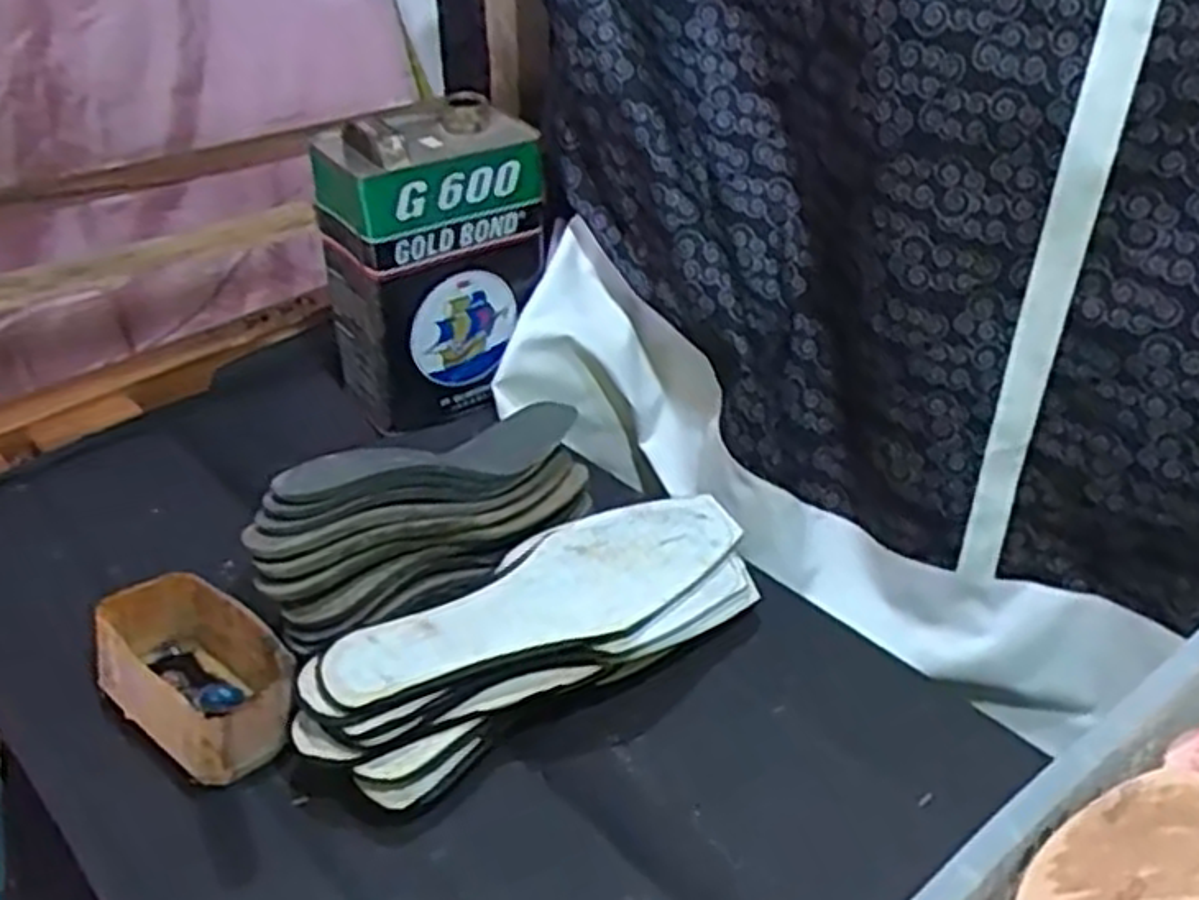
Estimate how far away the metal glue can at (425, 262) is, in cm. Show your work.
Edge pixels: (431, 100), (429, 426)
Real size: about 28.1 cm
Size in pixels = sqrt((431 - 429)^2 + (426 - 100)^2) = 326 px
Focal length: about 1030 px
Depth = focal length * real size / size in pixels = 1030 * 28.1 / 326 = 88.8 cm
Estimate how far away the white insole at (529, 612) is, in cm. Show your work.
Edge pixels: (318, 671), (740, 529)
Real size: about 28.3 cm
Size in pixels = sqrt((740 - 318)^2 + (671 - 529)^2) = 445 px
Depth = focal length * real size / size in pixels = 1030 * 28.3 / 445 = 65.5 cm
